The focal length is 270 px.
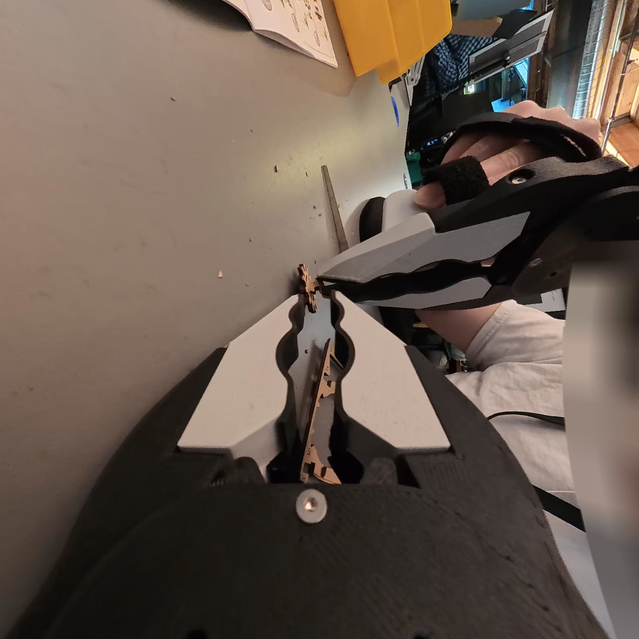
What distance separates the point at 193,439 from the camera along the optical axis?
6.6cm

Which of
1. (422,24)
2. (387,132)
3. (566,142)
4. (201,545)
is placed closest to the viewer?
(201,545)

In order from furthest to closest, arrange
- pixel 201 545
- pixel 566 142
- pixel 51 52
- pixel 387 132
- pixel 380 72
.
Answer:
pixel 387 132, pixel 380 72, pixel 566 142, pixel 51 52, pixel 201 545

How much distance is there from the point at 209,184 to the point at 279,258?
1.97 inches

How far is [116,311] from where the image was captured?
7.8 centimetres

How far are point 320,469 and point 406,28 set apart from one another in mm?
410

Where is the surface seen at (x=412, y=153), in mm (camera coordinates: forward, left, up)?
(4228, -1462, 2622)

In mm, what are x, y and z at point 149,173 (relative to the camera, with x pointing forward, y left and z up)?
(90, 57, 49)

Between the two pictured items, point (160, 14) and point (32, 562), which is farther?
point (160, 14)

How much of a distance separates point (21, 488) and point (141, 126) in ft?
0.35

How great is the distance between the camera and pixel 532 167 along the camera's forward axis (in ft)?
0.37

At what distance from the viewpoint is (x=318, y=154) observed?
20.7 centimetres

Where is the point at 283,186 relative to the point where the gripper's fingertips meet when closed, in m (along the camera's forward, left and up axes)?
(0.008, 0.021, 0.065)

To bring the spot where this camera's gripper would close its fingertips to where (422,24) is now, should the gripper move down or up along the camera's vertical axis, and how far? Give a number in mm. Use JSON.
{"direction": "up", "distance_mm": 279}

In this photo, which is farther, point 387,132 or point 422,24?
point 387,132

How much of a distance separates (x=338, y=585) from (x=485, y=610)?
21 millimetres

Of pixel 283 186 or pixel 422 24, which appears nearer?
pixel 283 186

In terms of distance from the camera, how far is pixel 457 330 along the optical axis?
0.41 meters

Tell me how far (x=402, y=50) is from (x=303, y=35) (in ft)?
0.50

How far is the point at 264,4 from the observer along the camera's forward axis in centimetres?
15.4

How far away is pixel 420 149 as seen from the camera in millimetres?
4171

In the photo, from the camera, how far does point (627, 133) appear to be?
14.447 ft

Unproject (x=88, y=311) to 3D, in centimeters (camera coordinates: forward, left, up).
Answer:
(7.2, 6.2, 0.2)

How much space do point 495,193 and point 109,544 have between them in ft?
0.53

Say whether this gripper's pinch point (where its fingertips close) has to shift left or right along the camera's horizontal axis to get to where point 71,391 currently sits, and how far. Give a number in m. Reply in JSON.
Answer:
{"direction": "left", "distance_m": 0.062}

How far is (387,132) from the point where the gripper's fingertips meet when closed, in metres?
0.44

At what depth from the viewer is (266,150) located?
0.15 metres
